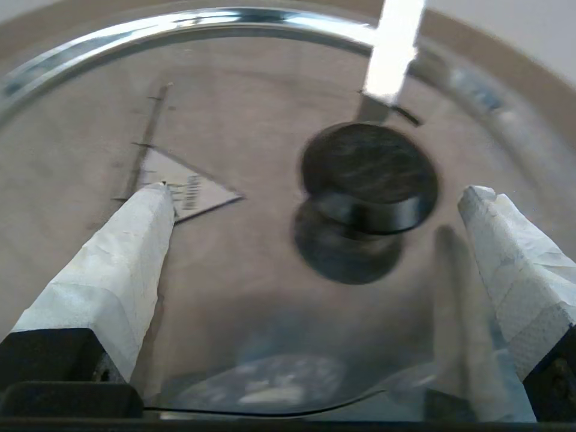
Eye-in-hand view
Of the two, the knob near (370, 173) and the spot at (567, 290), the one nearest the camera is the spot at (567, 290).
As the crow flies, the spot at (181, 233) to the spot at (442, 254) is 4 inches.
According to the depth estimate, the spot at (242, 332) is 4 inches from the camera.
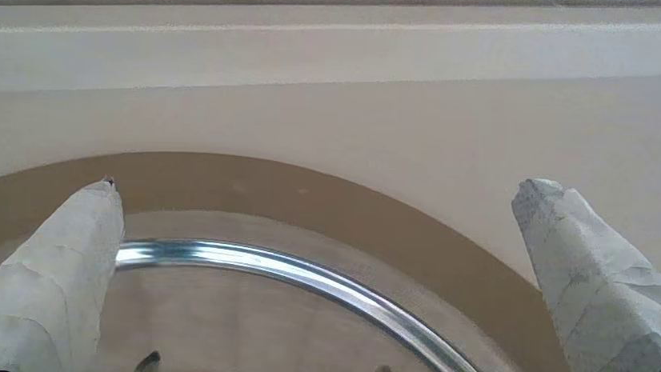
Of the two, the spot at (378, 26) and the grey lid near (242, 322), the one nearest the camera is the grey lid near (242, 322).
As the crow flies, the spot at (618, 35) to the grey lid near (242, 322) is 9 inches.
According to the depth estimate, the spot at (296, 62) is 9 inches from the camera.
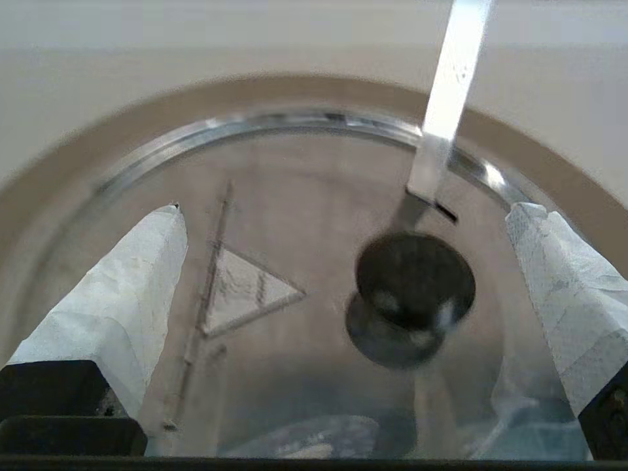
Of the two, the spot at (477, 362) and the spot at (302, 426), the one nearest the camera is the spot at (302, 426).
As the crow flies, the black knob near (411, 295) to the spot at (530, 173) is 5 inches.
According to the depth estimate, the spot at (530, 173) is 9 inches from the camera.
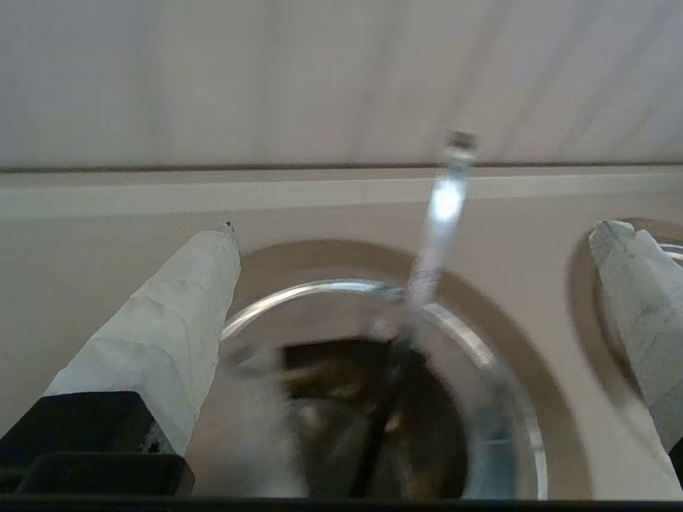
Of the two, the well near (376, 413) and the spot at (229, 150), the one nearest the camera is the well near (376, 413).
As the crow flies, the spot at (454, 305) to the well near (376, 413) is 5 inches.
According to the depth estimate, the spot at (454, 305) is 15 inches from the camera.
